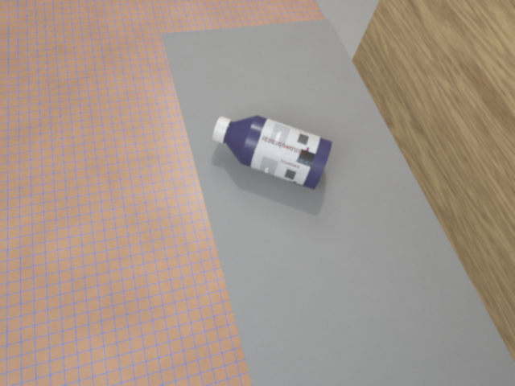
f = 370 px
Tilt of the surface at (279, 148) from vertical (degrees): 59 deg
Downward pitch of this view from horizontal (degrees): 62 deg
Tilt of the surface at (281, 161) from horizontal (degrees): 56 deg
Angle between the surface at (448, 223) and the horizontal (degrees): 90 deg
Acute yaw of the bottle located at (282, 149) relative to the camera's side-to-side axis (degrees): 19 deg
